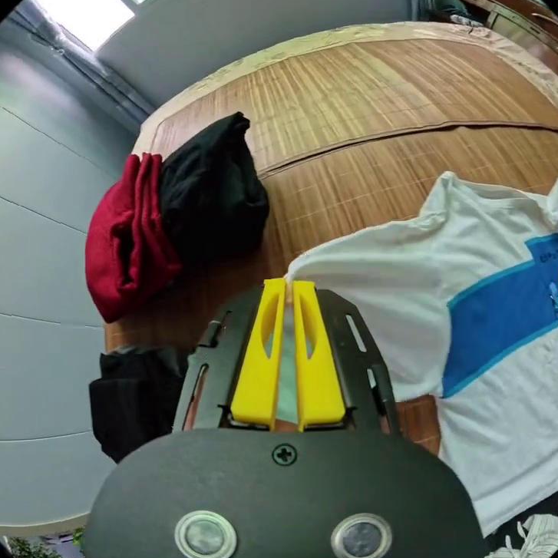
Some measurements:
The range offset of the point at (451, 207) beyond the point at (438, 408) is 62 millimetres.
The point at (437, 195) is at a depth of 322 millimetres.
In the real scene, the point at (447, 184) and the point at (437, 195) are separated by 35 millimetres, point to point.
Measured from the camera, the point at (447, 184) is 314 millimetres away.
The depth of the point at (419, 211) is 337 millimetres.
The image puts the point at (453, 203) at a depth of 312 millimetres.
